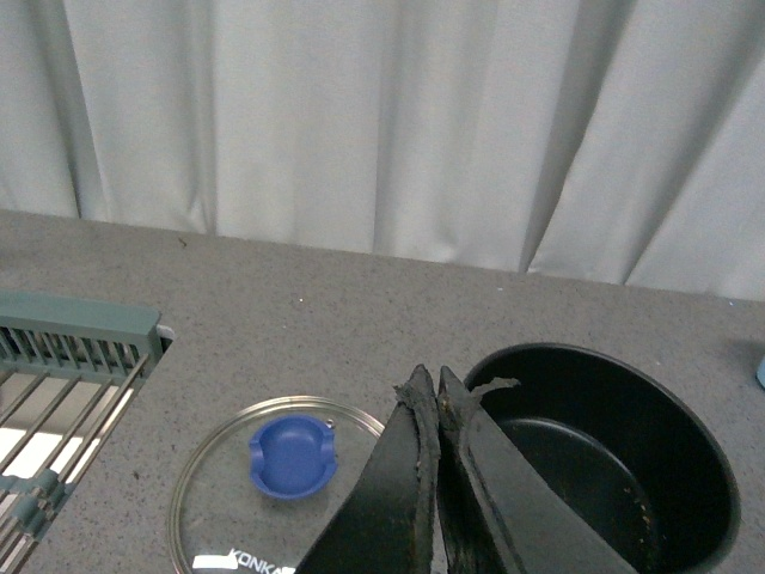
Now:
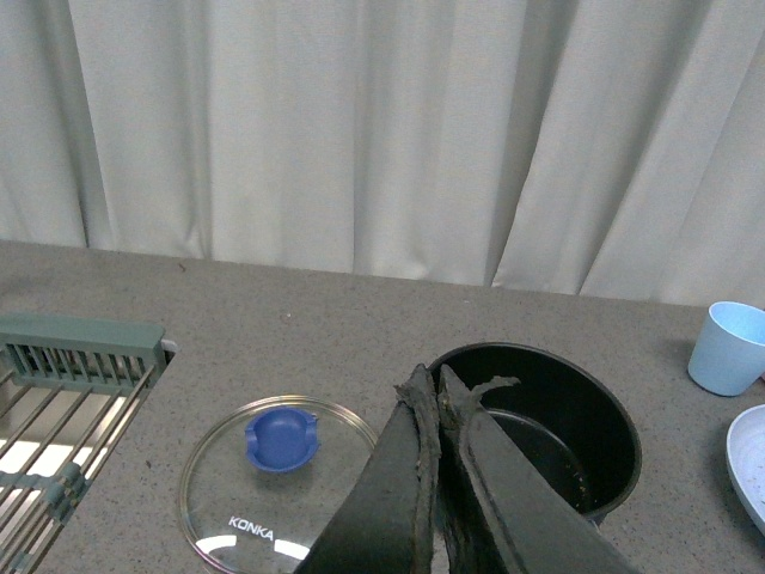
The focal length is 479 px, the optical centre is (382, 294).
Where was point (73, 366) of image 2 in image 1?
[60, 351]
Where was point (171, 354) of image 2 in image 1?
[168, 342]
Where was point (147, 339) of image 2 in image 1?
[141, 323]
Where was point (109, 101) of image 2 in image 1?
[98, 48]
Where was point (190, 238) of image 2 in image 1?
[192, 210]
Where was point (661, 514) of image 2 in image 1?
[744, 556]
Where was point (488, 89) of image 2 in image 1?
[541, 41]
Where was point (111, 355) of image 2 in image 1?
[101, 341]
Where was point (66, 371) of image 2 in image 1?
[52, 356]
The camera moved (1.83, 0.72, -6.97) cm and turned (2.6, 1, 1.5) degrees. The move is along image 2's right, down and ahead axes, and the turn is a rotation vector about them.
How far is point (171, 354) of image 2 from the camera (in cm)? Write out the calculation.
Match in image 1: (168, 342)
Lens distortion: small
Without the rotation = (168, 342) rotated by (-2.6, -1, -1.5) degrees = (158, 370)
Parallax in y = 370 - 354 = 16 px
Pixels from centre = 370 - 294 = 76 px
Depth = (focal length × move down - pixels from centre × move ahead) / parallax = (479 × 0.72 - 76 × (-6.97)) / 16 = (344.88 - (-529.72)) / 16 = 874.6 / 16 = 54.7 cm
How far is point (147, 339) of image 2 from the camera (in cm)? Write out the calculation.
Match in image 1: (141, 323)
Lens distortion: small
Without the rotation = (141, 323) rotated by (-2.6, -1, -1.5) degrees = (131, 352)
Parallax in x = 131 - 147 = -16 px
Pixels from centre = 131 - 382 = -251 px
Depth = (focal length × move right - pixels from centre × move ahead) / parallax = (479 × 1.83 - (-251) × (-6.97)) / (-16) = (876.57 - 1749.47) / (-16) = -872.9 / (-16) = 54.6 cm
